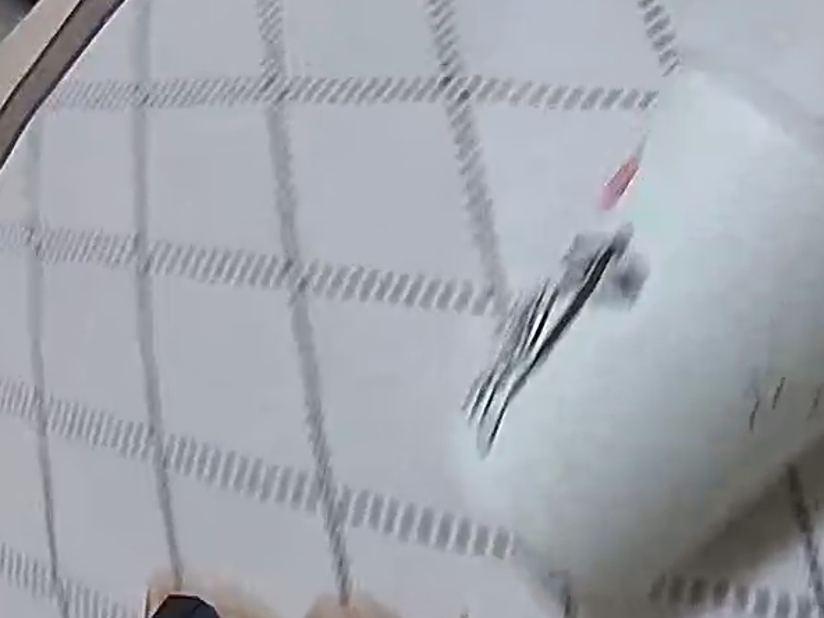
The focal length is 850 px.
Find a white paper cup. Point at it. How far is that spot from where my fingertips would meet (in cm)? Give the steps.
Where the fingertips would meet: pixel (531, 582), depth ≈ 13.1 cm
White paper cup: pixel (746, 283), depth ≈ 14.0 cm
Ahead = object depth - fingertip depth = 14.0 - 13.1 = 0.9 cm
Right of the fingertips ≈ 3.6 cm
Down from the fingertips ≈ -4.8 cm
Distance = √(ahead² + right² + down²) = √(0.9² + 3.6² + (-4.8)²) = 6.1 cm
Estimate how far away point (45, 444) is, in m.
0.27
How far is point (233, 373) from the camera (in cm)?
24.2
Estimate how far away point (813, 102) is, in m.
0.20
